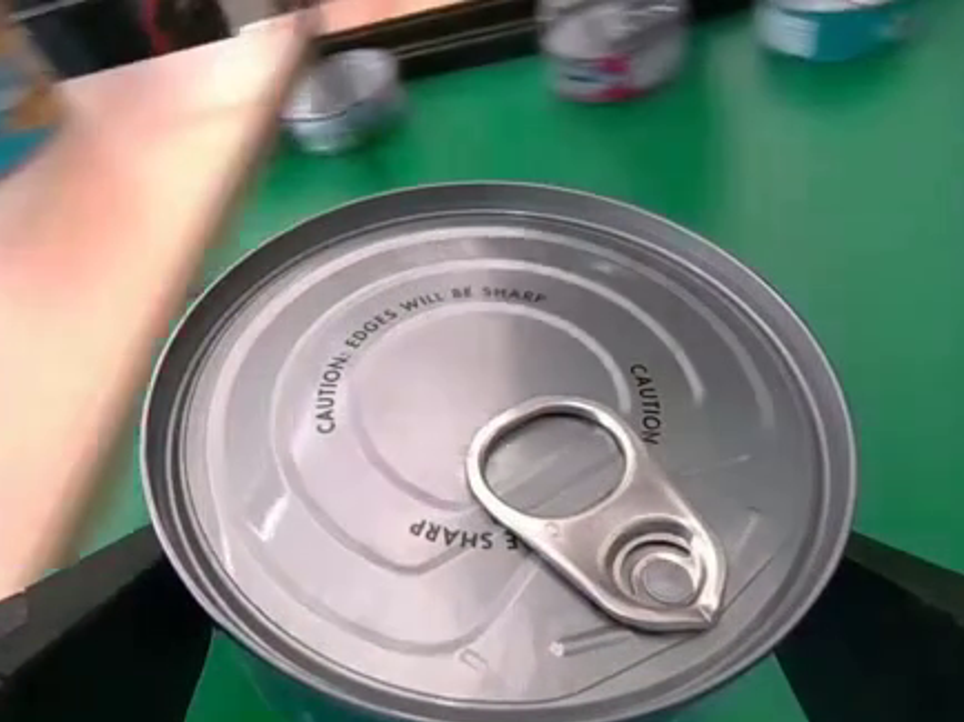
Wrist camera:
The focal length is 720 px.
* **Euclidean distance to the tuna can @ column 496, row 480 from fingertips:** 3 cm
